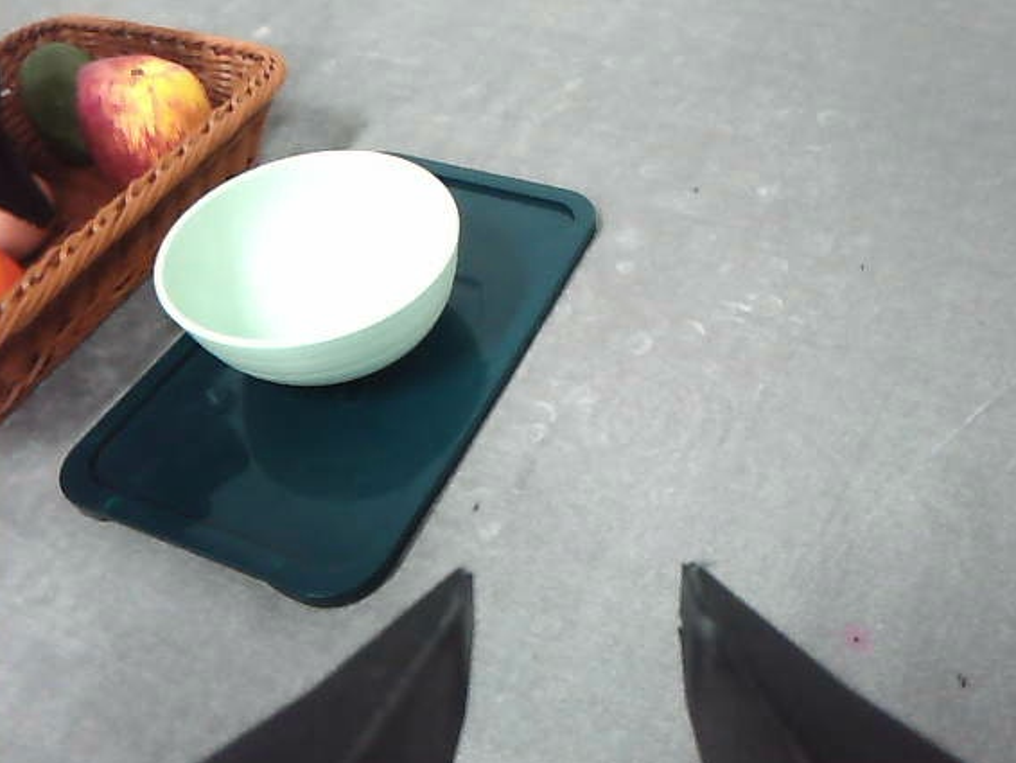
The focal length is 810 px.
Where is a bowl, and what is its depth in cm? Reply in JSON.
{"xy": [309, 270], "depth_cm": 41.6}
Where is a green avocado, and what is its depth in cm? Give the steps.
Pixel: (45, 81)
Endpoints: (54, 42), (54, 151)
Size in pixels = 151 − 42 = 109 px
Real size ≈ 6.3 cm
Distance from the camera = focal length × real size ÷ size in pixels = 810 × 6.3 ÷ 109 = 46.8 cm
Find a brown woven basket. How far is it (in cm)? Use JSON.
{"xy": [110, 230], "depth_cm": 38.5}
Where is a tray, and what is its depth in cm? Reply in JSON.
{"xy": [304, 489], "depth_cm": 35.2}
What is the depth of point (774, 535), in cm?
33.1
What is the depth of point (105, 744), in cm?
29.1
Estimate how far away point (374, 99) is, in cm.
55.5
